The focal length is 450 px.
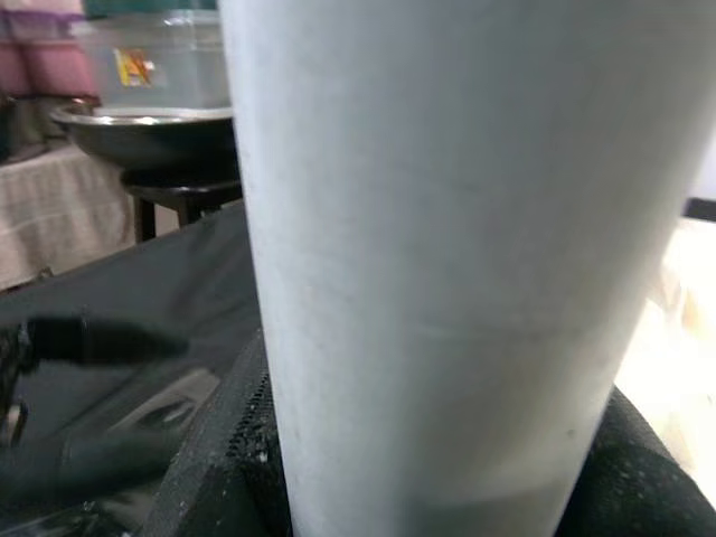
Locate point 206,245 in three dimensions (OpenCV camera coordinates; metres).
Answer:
(-0.159, -0.019, 0.479)

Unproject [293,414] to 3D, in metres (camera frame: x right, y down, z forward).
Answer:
(-0.009, 0.020, 0.061)

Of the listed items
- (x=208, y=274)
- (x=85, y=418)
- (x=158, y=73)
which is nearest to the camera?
(x=85, y=418)

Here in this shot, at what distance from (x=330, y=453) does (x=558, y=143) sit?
4.6 cm

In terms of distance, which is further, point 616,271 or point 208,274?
point 208,274

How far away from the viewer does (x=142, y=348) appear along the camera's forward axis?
12.05 inches

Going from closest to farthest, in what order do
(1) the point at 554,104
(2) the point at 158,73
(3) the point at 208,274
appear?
(1) the point at 554,104 → (3) the point at 208,274 → (2) the point at 158,73

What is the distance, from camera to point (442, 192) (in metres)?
0.045

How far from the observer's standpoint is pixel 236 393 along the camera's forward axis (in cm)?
7.1

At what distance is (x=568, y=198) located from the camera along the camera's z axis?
46 millimetres

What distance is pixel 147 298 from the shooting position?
1.226 feet

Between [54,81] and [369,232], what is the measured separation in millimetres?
1063

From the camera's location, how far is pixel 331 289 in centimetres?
5.3

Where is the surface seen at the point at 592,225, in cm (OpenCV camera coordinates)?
(2.5, -0.4, 4.7)

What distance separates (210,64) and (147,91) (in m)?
0.148

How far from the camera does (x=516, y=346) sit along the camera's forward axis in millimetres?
53

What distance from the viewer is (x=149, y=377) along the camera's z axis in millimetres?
284

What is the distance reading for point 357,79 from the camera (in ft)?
0.139

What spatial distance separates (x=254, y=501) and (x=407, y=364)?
0.100 feet

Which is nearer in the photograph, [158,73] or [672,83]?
[672,83]

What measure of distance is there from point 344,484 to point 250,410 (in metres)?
0.018
